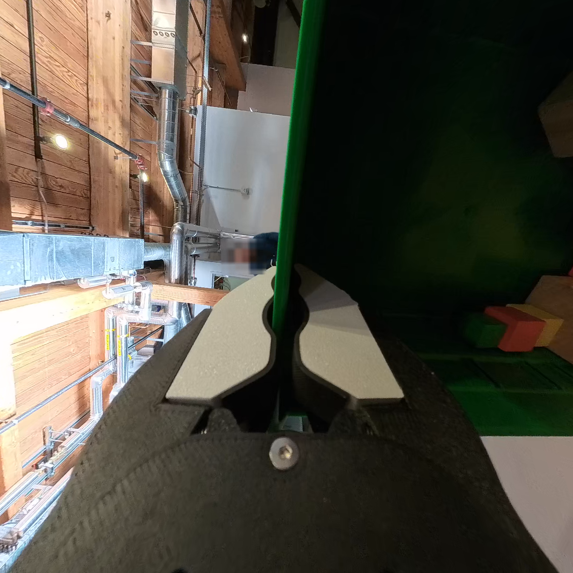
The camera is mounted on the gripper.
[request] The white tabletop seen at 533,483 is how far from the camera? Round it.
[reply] The camera is separated from the white tabletop seen at 533,483 by 35cm.
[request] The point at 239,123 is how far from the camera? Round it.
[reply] The camera is separated from the point at 239,123 by 432cm.
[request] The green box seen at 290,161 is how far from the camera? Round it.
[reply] The camera is separated from the green box seen at 290,161 by 7cm.
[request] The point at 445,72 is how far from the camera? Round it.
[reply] The camera is separated from the point at 445,72 by 14cm.
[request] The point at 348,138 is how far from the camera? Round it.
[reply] The camera is separated from the point at 348,138 by 15cm.
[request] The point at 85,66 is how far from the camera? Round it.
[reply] The camera is separated from the point at 85,66 by 250cm.
